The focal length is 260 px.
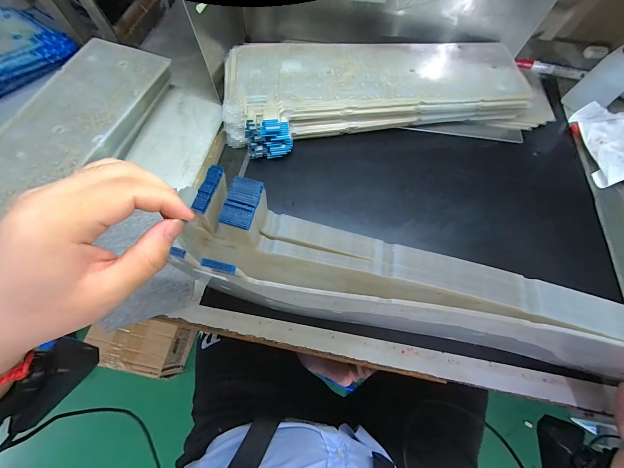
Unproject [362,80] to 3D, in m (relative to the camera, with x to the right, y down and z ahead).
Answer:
(0.074, -0.223, 0.383)

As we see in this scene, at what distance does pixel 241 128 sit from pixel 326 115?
0.121 metres

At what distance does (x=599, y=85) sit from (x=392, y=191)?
35.6 cm

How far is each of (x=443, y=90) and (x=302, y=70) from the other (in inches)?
8.09

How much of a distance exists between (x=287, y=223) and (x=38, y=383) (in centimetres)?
21.7

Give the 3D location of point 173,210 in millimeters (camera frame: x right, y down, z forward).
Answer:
(-87, -15, 166)

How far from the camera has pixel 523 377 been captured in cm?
27.3

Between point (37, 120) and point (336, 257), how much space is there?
1.345 feet

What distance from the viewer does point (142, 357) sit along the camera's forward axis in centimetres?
85.7

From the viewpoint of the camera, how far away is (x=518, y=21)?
40.6 centimetres

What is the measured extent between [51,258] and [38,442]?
138.9 cm

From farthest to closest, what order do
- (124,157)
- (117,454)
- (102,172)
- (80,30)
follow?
(117,454) > (80,30) > (124,157) > (102,172)

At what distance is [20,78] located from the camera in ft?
1.311

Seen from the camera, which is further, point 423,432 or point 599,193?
point 423,432

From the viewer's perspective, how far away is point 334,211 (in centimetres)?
34.0

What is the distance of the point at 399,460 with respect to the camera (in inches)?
15.43

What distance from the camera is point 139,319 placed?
28.5cm

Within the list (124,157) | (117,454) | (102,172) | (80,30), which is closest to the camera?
(102,172)

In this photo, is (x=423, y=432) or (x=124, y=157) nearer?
(x=124, y=157)

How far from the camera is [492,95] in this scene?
14.72 inches

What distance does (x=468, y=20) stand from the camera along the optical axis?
41.4 cm

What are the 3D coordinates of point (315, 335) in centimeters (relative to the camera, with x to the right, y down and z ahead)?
(0.4, 10.9, 28.2)
